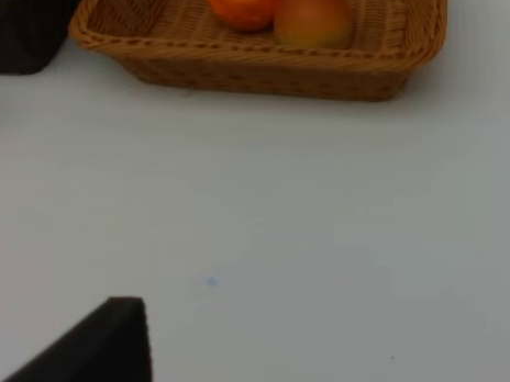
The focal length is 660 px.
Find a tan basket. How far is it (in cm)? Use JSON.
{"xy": [268, 71], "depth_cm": 53.3}
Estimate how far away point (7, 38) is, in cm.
56.6
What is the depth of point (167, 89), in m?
0.582
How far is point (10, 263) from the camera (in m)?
0.463
